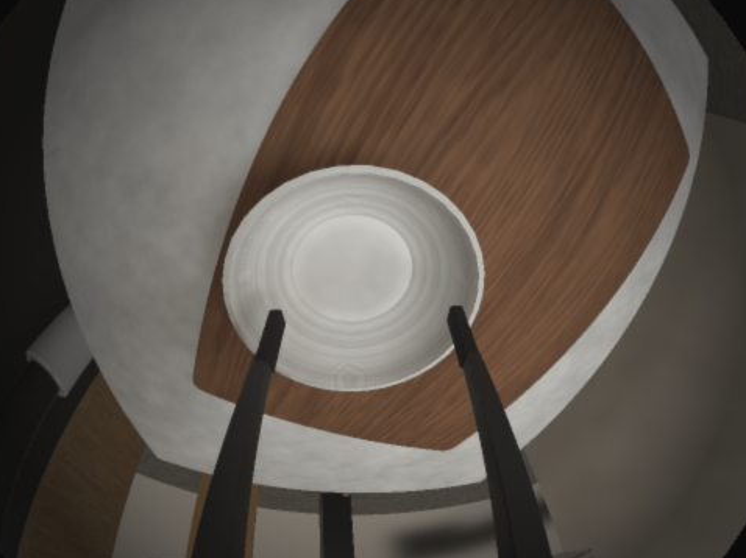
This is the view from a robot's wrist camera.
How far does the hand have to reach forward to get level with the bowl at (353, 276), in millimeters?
Projected onto the approach axis, the distance from the fingertips to the bowl at (353, 276) comes to 40 mm.
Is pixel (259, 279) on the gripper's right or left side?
To center on pixel (259, 279), the arm must translate left.
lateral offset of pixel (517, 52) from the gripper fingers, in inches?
Taken left-right from the claw, pixel (517, 52) is located 3.4 in to the right.
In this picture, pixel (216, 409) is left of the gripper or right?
Aligning the TCP with pixel (216, 409) requires a shift to the left.
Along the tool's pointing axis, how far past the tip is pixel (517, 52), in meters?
The fingertips would draw level with pixel (517, 52) after a forward move of 0.071 m.
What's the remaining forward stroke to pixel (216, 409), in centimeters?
The fingertips would draw level with pixel (216, 409) after a forward move of 1.5 cm.
